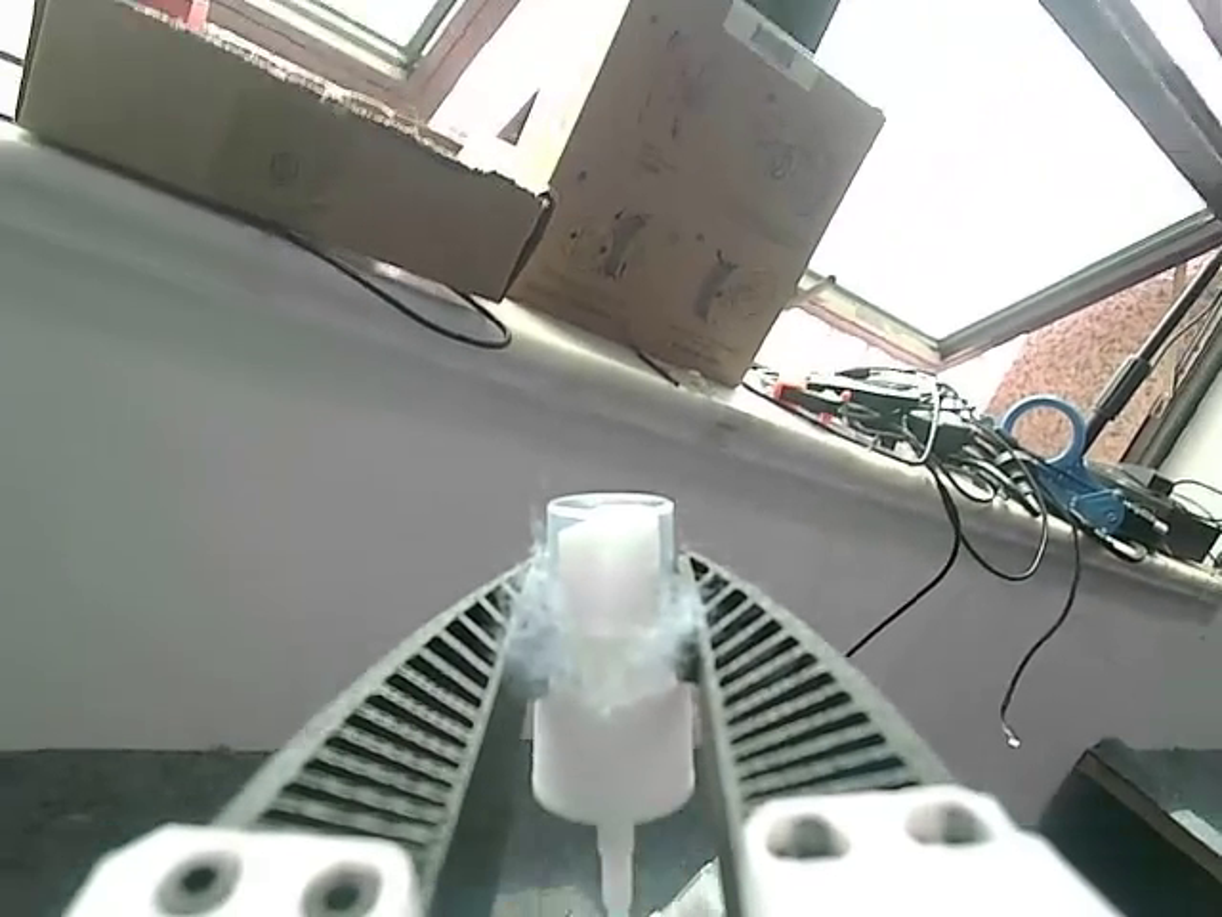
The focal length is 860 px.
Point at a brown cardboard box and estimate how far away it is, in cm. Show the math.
Location: (707, 167)
Edge pixels: (539, 101), (812, 247)
Size in pixels = √((812 − 539)² + (247 − 101)²) = 310 px
Real size ≈ 17.8 cm
Distance = focal length × real size ÷ size in pixels = 860 × 17.8 ÷ 310 = 49.4 cm
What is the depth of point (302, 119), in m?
0.320
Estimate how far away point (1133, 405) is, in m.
0.988
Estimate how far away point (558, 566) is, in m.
0.125
